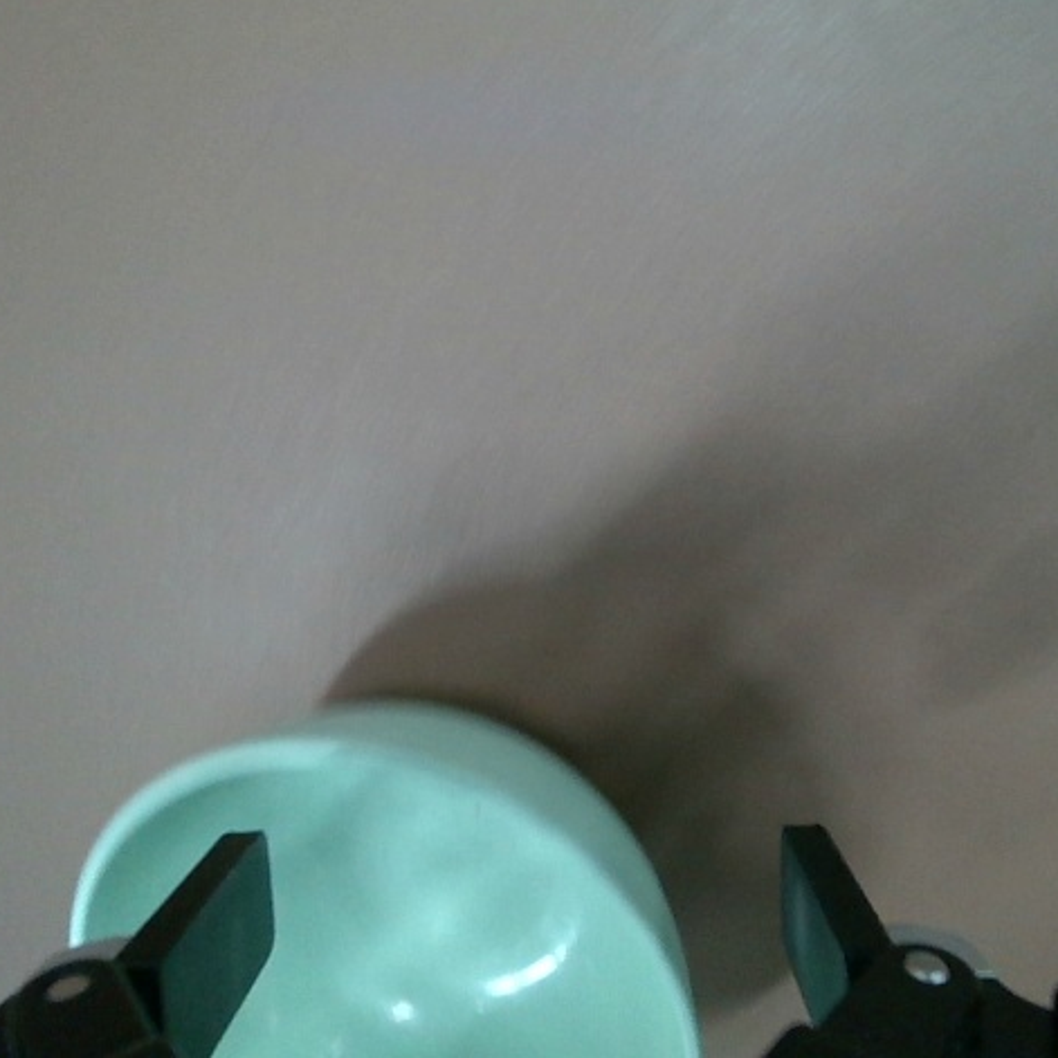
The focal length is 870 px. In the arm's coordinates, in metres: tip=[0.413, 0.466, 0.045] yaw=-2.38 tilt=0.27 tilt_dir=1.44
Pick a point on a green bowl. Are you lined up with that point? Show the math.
Green bowl: pixel (470, 906)
Spot straight below the gripper: (539, 817)
Error right in the image ≈ -0.028 m
Error up in the image ≈ -0.049 m
Image right, in the arm's axes = (cos(yaw), sin(yaw)) = (cos(-2.38), sin(-2.38)) = (-0.724, -0.690)
Image up, in the arm's axes = (-sin(yaw), cos(yaw)) = (0.690, -0.724)
Move = error right · image right + error up · image up = -0.028 · (-0.724, -0.690) + (-0.049) · (0.690, -0.724) = (-0.014, 0.055) m
Goal = tip + move = (0.413, 0.466) + (-0.014, 0.055) = (0.399, 0.521) m
Length of the move = √((-0.014)² + 0.055²) = 0.057 m
Lined up (within 0.02 m)? 0.057 ≥ 0.02, so no
